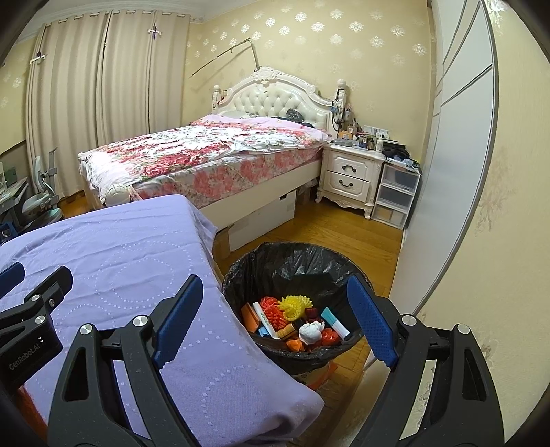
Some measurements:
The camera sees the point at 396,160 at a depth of 5 ft.
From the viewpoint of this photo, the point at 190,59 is 8 ft away.
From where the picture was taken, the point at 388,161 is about 5 ft away.
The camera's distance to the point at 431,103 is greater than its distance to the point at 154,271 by 3 ft.
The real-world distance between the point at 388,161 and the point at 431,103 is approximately 3 ft.
